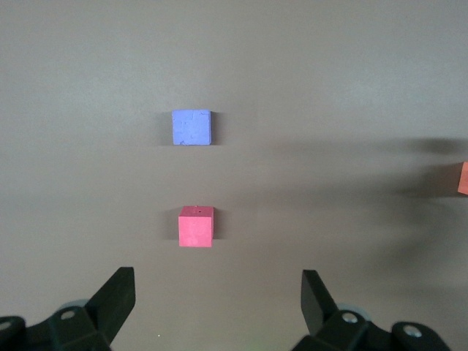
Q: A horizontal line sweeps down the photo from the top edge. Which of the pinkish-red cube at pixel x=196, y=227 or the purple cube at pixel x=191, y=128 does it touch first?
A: the purple cube
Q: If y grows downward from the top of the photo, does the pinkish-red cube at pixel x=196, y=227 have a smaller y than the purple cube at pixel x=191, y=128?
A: no
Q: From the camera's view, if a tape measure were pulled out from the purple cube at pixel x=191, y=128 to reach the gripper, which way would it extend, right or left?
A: right
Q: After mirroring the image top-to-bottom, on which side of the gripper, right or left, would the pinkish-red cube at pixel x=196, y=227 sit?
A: left
